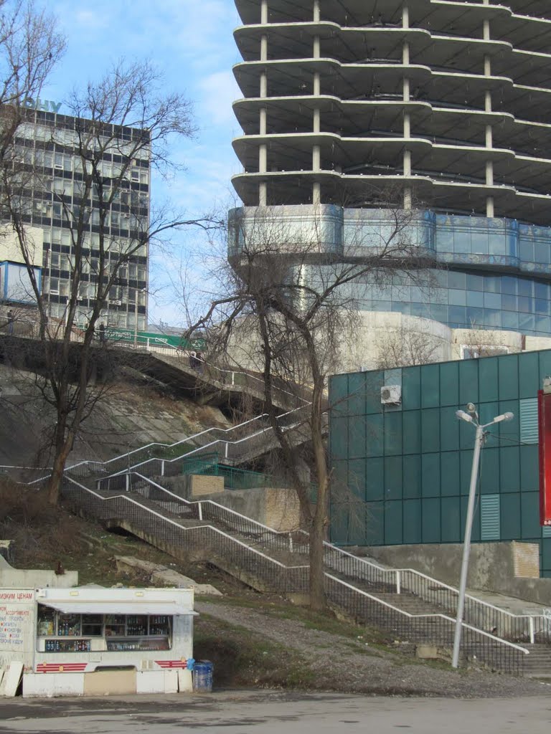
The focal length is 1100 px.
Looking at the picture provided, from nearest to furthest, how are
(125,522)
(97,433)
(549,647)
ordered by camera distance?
(549,647), (125,522), (97,433)

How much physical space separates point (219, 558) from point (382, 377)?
1227cm

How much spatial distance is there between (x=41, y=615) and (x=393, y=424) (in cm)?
2220

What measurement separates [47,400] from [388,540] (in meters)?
13.5

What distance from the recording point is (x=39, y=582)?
24.2 meters

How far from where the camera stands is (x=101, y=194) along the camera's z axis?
1494 inches

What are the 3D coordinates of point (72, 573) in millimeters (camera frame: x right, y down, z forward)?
(-4469, 4532, 24094)

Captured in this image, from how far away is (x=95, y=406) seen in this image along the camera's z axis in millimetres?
52438

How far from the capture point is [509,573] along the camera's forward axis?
35938 mm

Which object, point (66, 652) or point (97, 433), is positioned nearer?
point (66, 652)

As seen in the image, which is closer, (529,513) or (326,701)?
(326,701)

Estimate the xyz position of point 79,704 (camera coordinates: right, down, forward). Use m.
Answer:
(-3.60, 6.22, 20.20)

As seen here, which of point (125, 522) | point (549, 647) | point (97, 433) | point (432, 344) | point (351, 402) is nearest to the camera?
point (549, 647)

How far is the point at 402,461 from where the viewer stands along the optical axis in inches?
1614

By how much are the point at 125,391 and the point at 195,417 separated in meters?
6.20

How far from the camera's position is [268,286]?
30.0m

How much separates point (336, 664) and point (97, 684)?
17.1ft

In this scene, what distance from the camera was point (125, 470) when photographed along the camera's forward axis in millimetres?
42312

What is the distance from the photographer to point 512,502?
1481 inches

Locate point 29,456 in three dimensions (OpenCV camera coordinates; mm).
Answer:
(-10682, 3903, 47531)

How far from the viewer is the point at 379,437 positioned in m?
41.7

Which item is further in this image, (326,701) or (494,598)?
(494,598)

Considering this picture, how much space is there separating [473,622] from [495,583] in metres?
5.11
